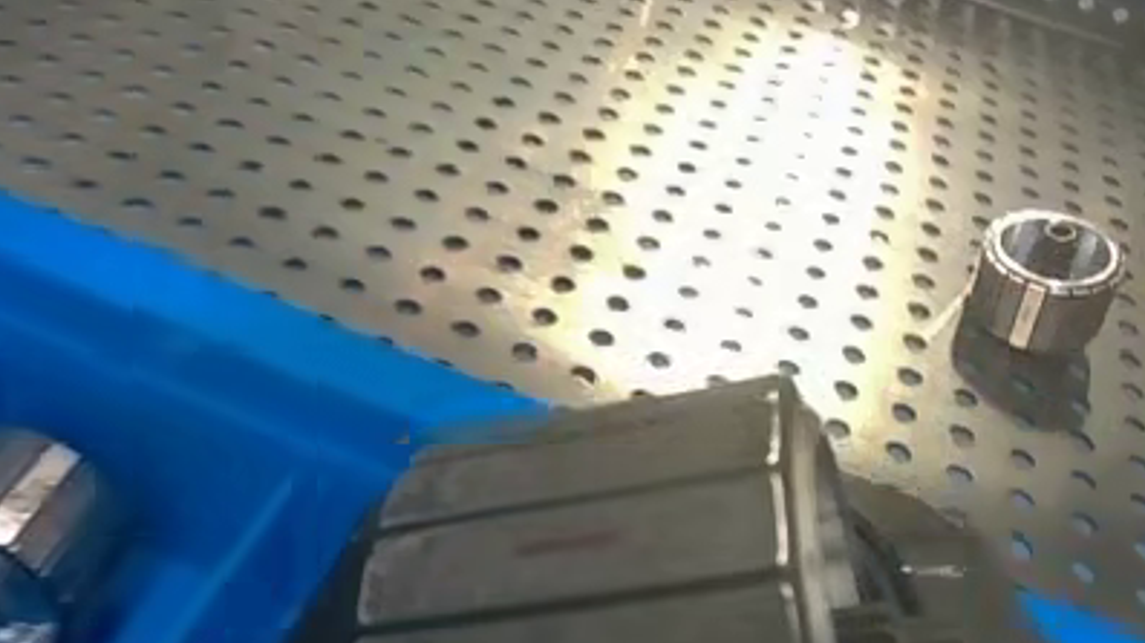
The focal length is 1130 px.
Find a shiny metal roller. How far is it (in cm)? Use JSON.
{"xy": [1051, 269], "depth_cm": 30.6}
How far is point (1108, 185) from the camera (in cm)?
37.7
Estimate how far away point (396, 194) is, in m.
0.294
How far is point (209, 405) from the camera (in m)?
0.176
